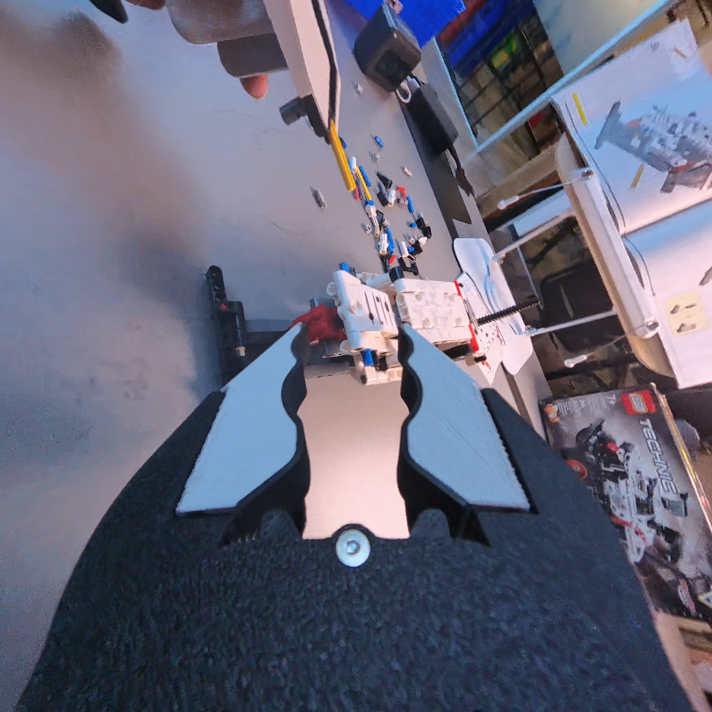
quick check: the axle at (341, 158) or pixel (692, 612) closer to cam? The axle at (341, 158)
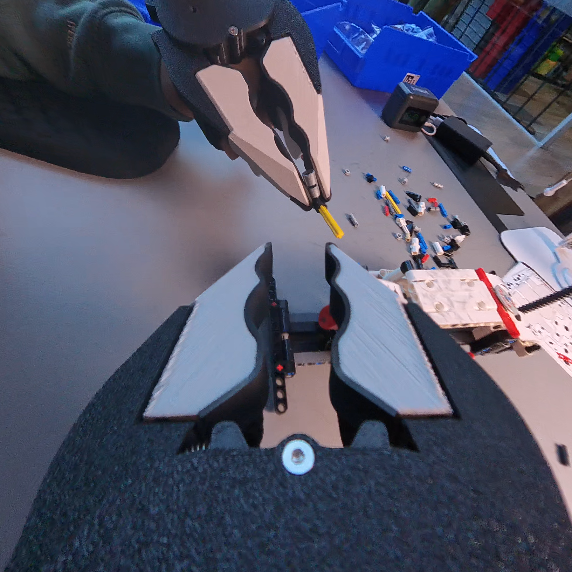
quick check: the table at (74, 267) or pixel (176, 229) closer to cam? The table at (74, 267)
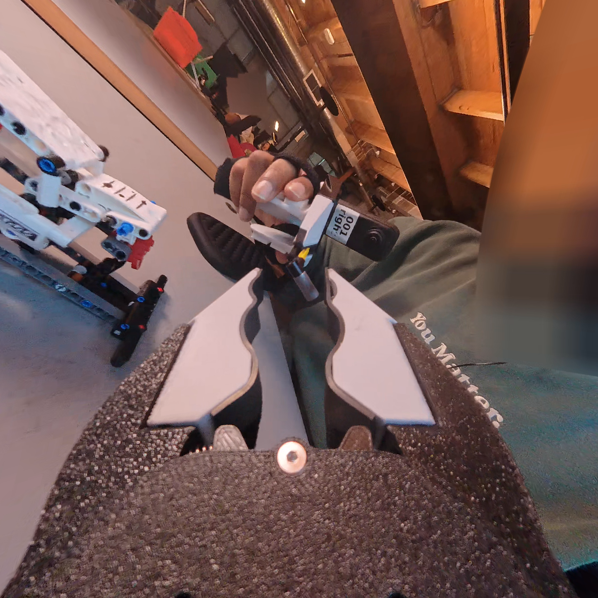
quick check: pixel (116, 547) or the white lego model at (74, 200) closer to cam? Pixel (116, 547)
